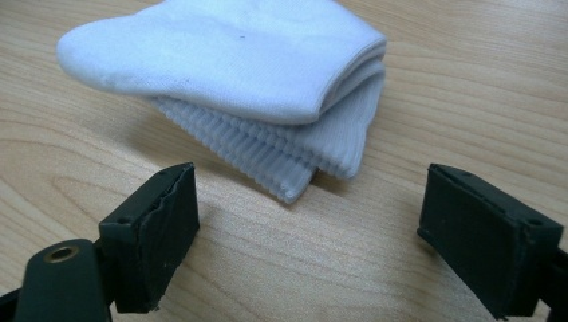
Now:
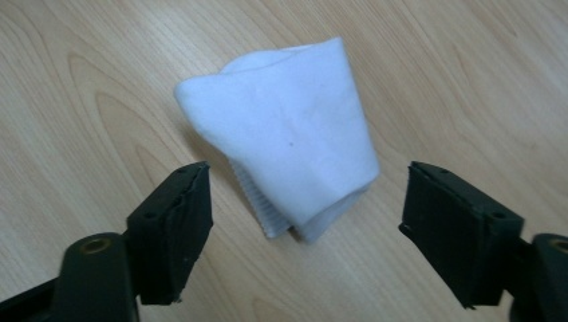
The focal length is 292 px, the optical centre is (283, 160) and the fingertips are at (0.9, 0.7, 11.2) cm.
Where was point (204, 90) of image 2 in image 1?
[94, 34]
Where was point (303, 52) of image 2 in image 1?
out of view
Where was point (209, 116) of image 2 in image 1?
[110, 54]
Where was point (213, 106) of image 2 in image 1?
[115, 44]
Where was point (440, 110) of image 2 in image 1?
out of view
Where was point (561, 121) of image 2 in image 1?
out of view
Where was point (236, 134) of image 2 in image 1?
[159, 58]
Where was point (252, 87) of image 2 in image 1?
[164, 14]
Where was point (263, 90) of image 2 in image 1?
[181, 8]
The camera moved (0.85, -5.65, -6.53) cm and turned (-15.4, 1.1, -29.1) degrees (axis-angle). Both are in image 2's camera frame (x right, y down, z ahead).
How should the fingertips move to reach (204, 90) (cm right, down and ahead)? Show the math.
Match in image 1: (94, 34)
Lens distortion: small
Without the rotation = (94, 34) rotated by (15.4, -1.1, 29.1) degrees = (170, -179)
Shift in y = -179 - 90 = -269 px
Pixels from centre = -179 - 160 = -339 px
Depth = (focal length * move down - pixels from centre * move ahead) / shift = (292 * (-5.65) - (-339) * (-6.53)) / (-269) = (-1649.8 - 2213.67) / (-269) = -3863.47 / (-269) = 14.4 cm
Right of the camera = (x - centre x) * depth / focal length = (204 - 283) * 14.4 / 292 = -3.9 cm
Down from the camera = (y - centre y) * depth / focal length = (90 - 160) * 14.4 / 292 = -3.5 cm
From the fingertips = (right, down, depth) - fingertips = (-3.9, -3.5, 14.4) - (0.9, 0.7, 11.2) = (-4.8, -4.2, 3.2) cm
Between the fingers? no
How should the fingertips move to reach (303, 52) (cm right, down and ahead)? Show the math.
Match in image 1: out of view, so can't triangulate
Estimated depth ≈ 16.3 cm
Right of the camera = (x - centre x) * depth / focal length = (303 - 283) * 16.3 / 292 = 1.1 cm
Down from the camera = (y - centre y) * depth / focal length = (52 - 160) * 16.3 / 292 = -6.0 cm
From the fingertips = (right, down, depth) - fingertips = (1.1, -6.0, 16.3) - (0.9, 0.7, 11.2) = (0.2, -6.7, 5.1) cm
Between the fingers? no
